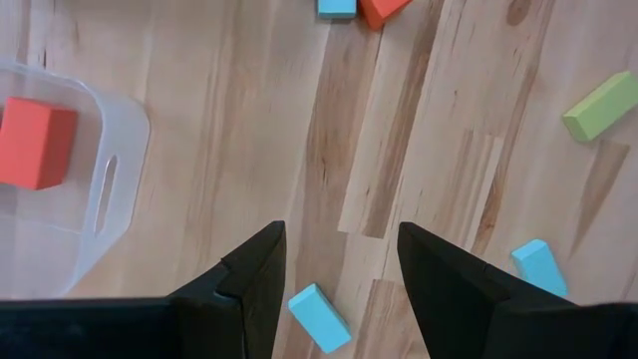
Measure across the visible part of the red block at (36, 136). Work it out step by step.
Physical size ~ 6.3 cm
Endpoints: (25, 187), (44, 102)
Size in pixels = sqrt((44 - 25)**2 + (187 - 102)**2) = 87 px
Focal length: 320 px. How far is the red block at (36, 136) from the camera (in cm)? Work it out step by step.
Distance from the camera = focal length * physical size / size in pixels = 320 * 6.3 / 87 = 23.2 cm
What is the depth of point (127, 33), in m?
0.249
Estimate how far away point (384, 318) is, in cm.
31.4
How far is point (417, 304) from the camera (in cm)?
9.0
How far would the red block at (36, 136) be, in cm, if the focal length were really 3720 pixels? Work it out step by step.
Distance from the camera = focal length * physical size / size in pixels = 3720 * 6.3 / 87 = 269.4 cm
